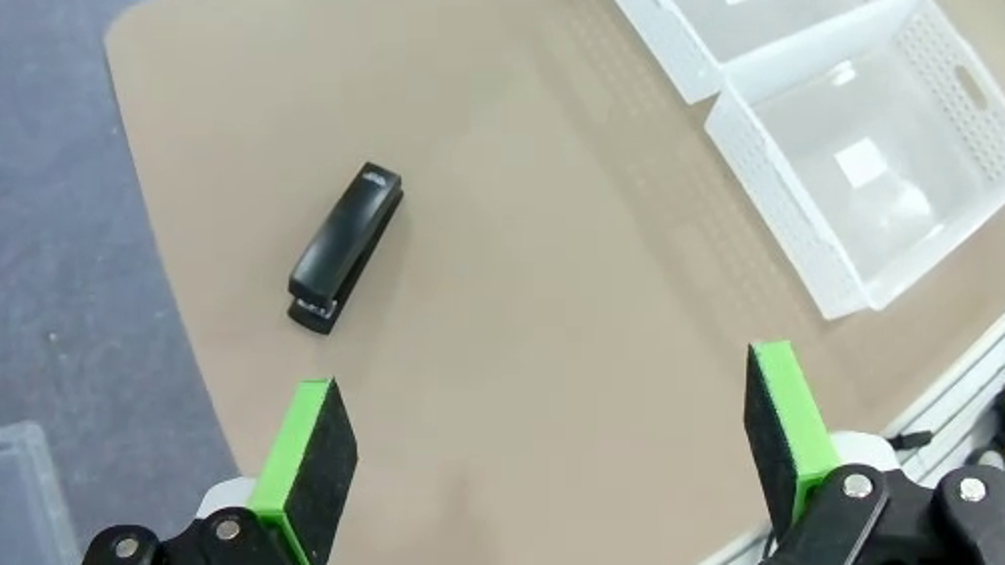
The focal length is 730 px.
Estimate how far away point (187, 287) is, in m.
0.489
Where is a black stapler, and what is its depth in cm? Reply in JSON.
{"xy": [323, 277], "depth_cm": 44.5}
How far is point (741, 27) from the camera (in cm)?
64.4
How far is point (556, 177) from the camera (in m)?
0.559
